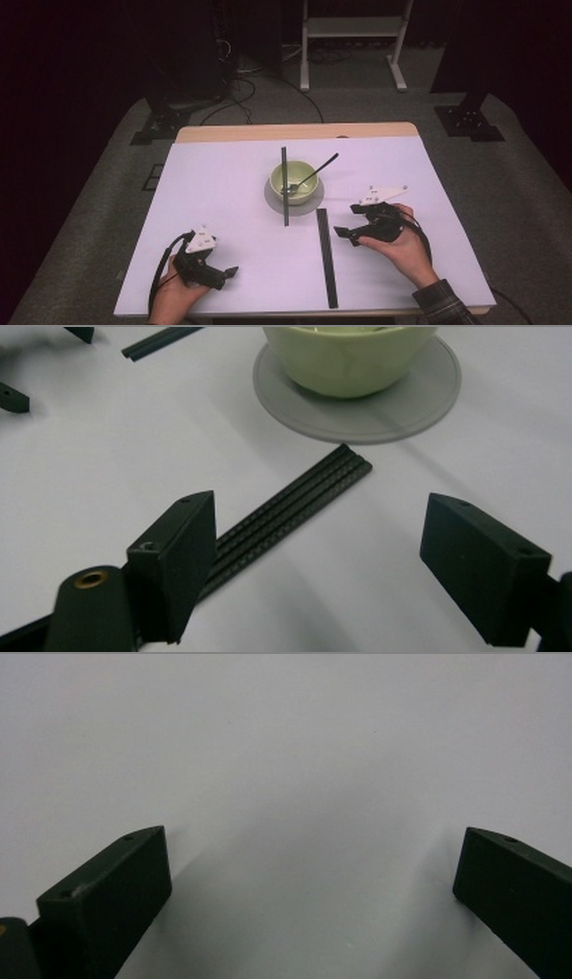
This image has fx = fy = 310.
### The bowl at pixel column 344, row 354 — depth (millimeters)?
163

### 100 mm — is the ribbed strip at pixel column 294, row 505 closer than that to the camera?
nope

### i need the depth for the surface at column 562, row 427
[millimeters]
199

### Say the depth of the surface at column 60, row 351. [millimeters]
291

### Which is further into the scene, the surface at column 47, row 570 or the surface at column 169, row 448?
surface at column 169, row 448

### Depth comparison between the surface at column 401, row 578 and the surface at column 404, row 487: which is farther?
surface at column 404, row 487

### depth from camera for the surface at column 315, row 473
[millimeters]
188

